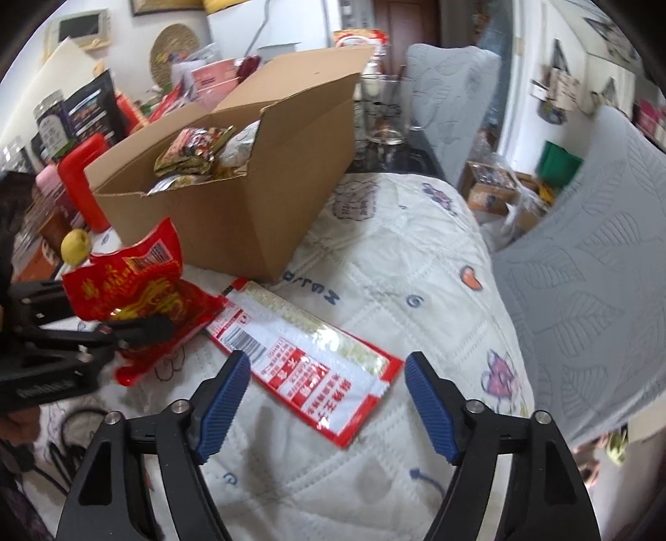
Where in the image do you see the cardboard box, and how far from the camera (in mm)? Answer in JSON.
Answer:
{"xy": [267, 217], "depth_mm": 151}

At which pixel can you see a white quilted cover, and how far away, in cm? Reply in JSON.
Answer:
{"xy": [400, 250], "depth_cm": 19.3}

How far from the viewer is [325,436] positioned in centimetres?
11.5

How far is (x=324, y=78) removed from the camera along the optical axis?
0.914 ft

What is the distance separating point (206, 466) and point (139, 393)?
76mm

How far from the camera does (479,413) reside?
65mm

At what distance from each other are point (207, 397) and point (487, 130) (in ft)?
7.310

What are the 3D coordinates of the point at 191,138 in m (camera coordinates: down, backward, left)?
(-0.171, -0.235, 0.161)

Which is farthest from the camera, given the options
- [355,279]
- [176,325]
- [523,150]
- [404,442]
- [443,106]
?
[523,150]

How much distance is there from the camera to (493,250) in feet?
3.829

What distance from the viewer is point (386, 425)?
0.384ft

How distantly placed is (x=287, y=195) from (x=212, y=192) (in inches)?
2.21

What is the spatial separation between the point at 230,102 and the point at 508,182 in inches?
61.28

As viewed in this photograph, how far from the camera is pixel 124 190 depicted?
0.222 m

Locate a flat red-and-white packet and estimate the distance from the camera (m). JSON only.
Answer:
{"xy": [308, 366], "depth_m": 0.137}

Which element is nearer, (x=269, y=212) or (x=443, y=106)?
(x=269, y=212)

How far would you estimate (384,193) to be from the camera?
0.805 ft

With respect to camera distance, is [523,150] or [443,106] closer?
[443,106]

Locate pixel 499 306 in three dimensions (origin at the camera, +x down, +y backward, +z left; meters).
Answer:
(0.017, -0.171, -0.137)

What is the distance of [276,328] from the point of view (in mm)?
157
